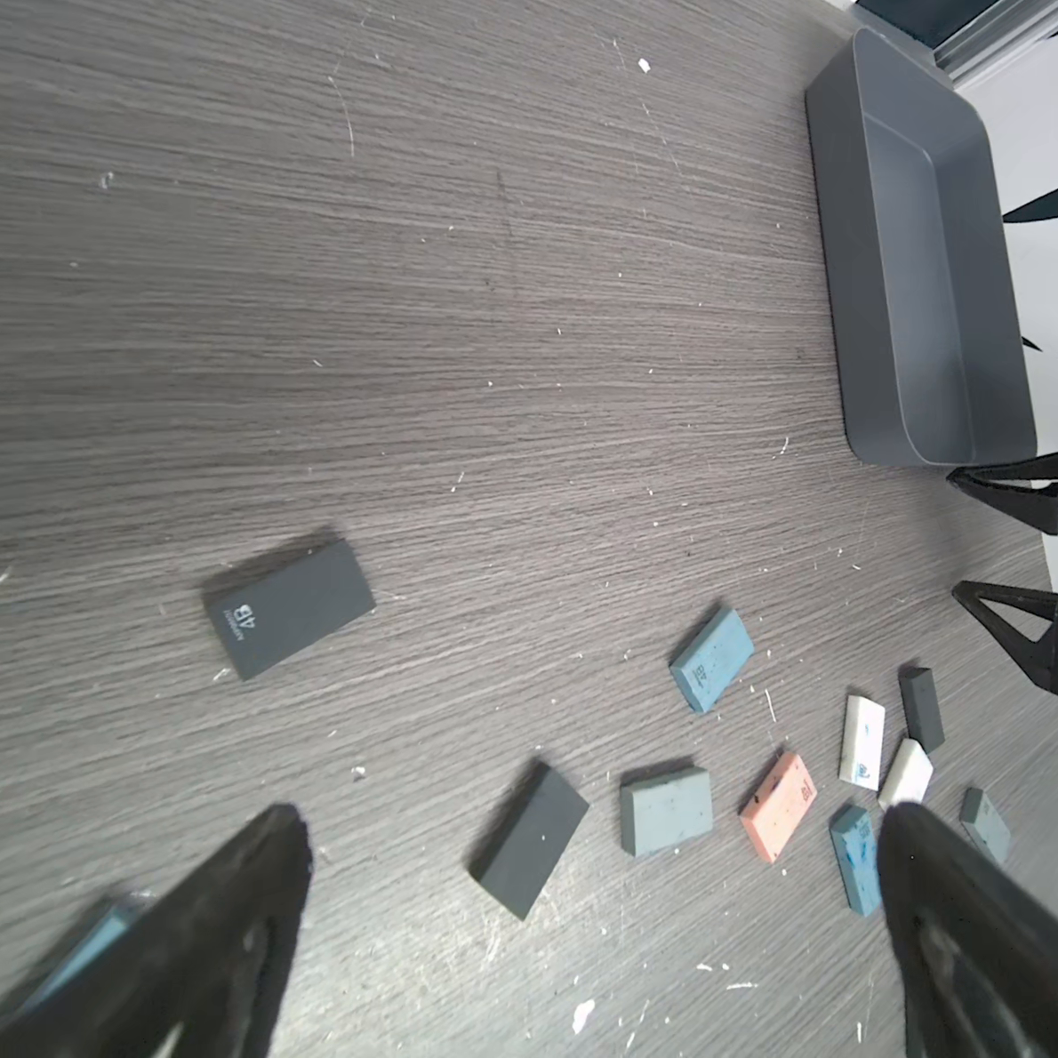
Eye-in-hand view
**Question:** In a camera coordinate system whose z axis points into the scene, would the blue eraser near (723, 648) sit at a higher z than the black eraser near (284, 611)?
A: yes B: no
**Answer:** A

**Question:** Is the x-value of the black eraser near (284, 611) larger than that of the salmon eraser near (776, 807) in the image?
A: yes B: no
**Answer:** B

**Question:** Suppose the black eraser near (284, 611) got nudged directly away from the blue eraser near (723, 648). Would it move to the left or right in the image?
A: right B: left
**Answer:** B

**Question:** If the camera were focused on the black eraser near (284, 611), would switching to the salmon eraser near (776, 807) mean focusing nearer?
A: no B: yes
**Answer:** A

**Question:** Which way should I slide the crop box to centre the blue eraser near (723, 648), right or left?
A: left B: right
**Answer:** B

